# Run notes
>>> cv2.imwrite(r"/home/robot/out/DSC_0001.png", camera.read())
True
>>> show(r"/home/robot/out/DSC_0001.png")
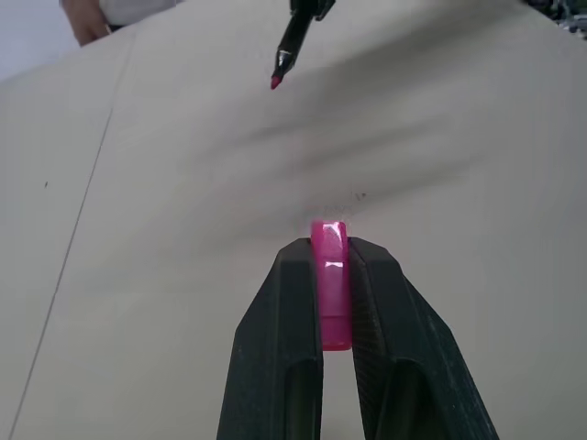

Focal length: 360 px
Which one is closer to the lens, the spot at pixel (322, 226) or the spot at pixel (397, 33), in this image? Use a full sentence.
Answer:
Comparing how far the spot at pixel (322, 226) and the spot at pixel (397, 33) are from the camera, the nearer is the spot at pixel (322, 226).
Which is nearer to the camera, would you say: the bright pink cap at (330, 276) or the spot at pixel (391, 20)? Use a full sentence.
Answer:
Looking at the bright pink cap at (330, 276) and the spot at pixel (391, 20), the camera sits closer to the bright pink cap at (330, 276).
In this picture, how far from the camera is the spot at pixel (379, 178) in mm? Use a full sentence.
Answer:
Relative to the camera, the spot at pixel (379, 178) sits at a depth of 214 millimetres.
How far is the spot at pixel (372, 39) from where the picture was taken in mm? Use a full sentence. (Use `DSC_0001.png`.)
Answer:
The camera sees the spot at pixel (372, 39) at a depth of 310 millimetres.
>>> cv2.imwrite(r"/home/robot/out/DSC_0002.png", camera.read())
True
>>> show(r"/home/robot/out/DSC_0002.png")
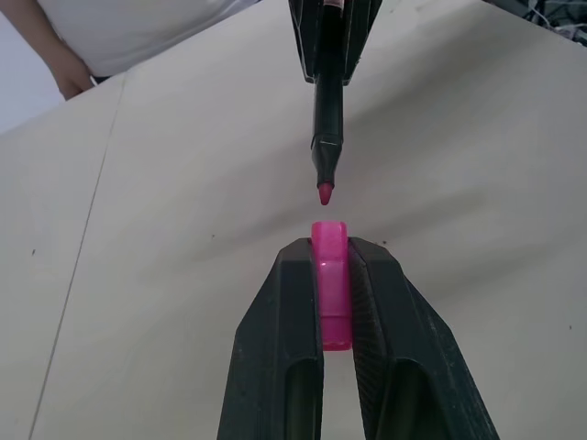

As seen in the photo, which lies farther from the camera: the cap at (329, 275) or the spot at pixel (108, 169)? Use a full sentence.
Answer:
For the cap at (329, 275) versus the spot at pixel (108, 169), the deeper object is the spot at pixel (108, 169).
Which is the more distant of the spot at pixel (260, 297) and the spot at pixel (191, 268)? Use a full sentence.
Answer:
Out of the spot at pixel (260, 297) and the spot at pixel (191, 268), the one further from the camera is the spot at pixel (191, 268).
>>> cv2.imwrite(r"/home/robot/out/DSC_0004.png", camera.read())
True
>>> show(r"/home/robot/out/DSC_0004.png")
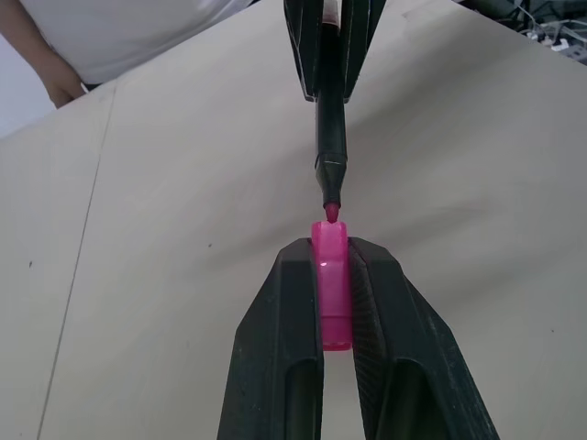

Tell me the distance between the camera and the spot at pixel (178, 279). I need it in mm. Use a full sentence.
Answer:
From the lens, the spot at pixel (178, 279) is about 233 millimetres away.
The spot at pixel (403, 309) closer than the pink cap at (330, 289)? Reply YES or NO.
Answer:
YES
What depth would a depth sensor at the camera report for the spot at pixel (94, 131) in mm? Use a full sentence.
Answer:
The camera is separated from the spot at pixel (94, 131) by 454 millimetres.
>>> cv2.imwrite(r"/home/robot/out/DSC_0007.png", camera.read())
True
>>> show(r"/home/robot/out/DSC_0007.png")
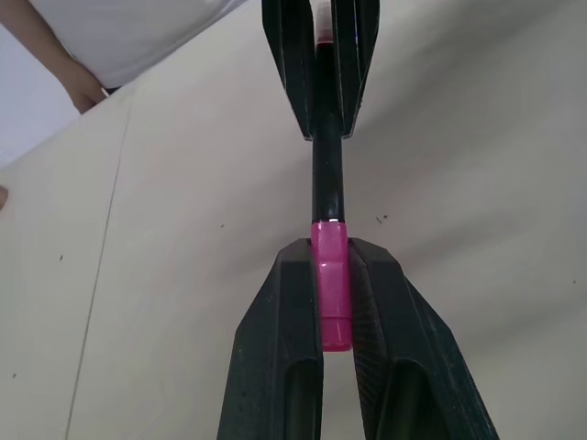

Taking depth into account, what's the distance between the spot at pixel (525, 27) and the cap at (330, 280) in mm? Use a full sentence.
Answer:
The actual distance between the spot at pixel (525, 27) and the cap at (330, 280) is close to 241 millimetres.
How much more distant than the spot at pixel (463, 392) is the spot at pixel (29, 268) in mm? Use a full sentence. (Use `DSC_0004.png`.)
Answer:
The additional distance from the camera to the spot at pixel (29, 268), beyond the spot at pixel (463, 392), is 254 millimetres.
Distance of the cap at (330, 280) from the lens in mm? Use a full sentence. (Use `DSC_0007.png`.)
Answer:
Relative to the camera, the cap at (330, 280) sits at a depth of 88 millimetres.
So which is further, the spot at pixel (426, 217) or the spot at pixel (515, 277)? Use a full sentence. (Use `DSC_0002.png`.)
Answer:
Between the spot at pixel (426, 217) and the spot at pixel (515, 277), the more distant from the lens is the spot at pixel (426, 217).
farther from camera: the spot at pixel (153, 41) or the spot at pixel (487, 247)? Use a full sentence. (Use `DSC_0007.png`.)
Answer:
In terms of distance to the camera, between the spot at pixel (153, 41) and the spot at pixel (487, 247) the larger belongs to the spot at pixel (153, 41).
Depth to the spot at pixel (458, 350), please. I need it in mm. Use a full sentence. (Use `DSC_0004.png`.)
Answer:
Along the camera's viewing axis, the spot at pixel (458, 350) is 62 millimetres out.
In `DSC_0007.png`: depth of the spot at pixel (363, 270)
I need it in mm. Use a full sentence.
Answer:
The picture puts the spot at pixel (363, 270) at a depth of 78 millimetres.
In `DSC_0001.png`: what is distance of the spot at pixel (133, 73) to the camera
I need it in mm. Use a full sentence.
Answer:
The depth of the spot at pixel (133, 73) is 442 millimetres.
